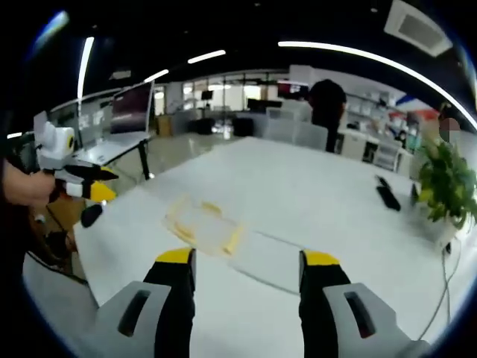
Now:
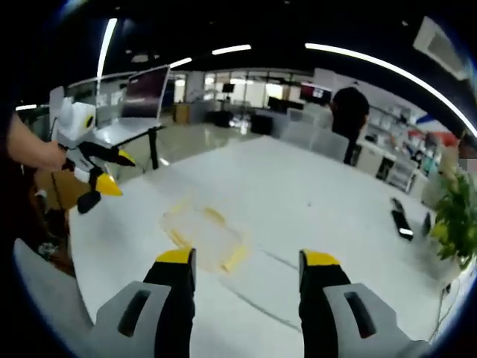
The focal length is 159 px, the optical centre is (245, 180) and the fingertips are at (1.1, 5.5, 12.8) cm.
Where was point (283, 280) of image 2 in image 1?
[281, 256]
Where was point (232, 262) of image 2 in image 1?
[232, 245]
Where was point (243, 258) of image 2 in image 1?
[241, 241]
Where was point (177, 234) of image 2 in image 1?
[181, 229]
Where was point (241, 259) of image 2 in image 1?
[239, 241]
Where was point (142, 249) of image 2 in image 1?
[150, 247]
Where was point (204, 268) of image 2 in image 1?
[207, 253]
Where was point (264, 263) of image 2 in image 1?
[261, 243]
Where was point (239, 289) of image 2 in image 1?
[241, 267]
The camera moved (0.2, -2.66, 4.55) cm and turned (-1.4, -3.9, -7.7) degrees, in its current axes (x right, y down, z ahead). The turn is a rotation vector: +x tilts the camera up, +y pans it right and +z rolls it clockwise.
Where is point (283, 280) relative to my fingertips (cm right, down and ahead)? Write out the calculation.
In image 1: (281, 256)
Lens distortion: too large to triangulate
Estimated depth ≈ 23.5 cm
Right of the camera ≈ 6.8 cm
Down from the camera ≈ 17.5 cm
From the fingertips = (right, down, depth) - fingertips = (6.8, 17.5, 23.5) - (1.1, 5.5, 12.8) = (5.7, 12.0, 10.7) cm
If I closed now, would that point be between the fingertips? no
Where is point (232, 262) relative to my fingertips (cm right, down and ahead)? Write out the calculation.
In image 1: (232, 245)
Lens distortion: too large to triangulate
Estimated depth ≈ 25.8 cm
Right of the camera ≈ -2.4 cm
Down from the camera ≈ 14.7 cm
From the fingertips = (right, down, depth) - fingertips = (-2.4, 14.7, 25.8) - (1.1, 5.5, 12.8) = (-3.5, 9.2, 13.0) cm
If I closed now, would that point be between the fingertips? no
